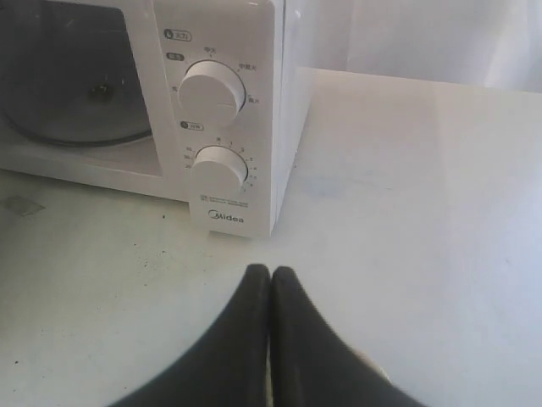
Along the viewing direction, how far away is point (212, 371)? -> The depth is 6.7 centimetres.
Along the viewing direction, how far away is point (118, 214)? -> The depth is 48.5 centimetres.
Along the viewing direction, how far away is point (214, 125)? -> The depth is 32.9 centimetres.
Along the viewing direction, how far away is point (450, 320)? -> The depth is 38.5 centimetres.
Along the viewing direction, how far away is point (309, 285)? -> The depth is 41.2 centimetres.
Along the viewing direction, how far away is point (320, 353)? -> The depth is 7.5 centimetres.
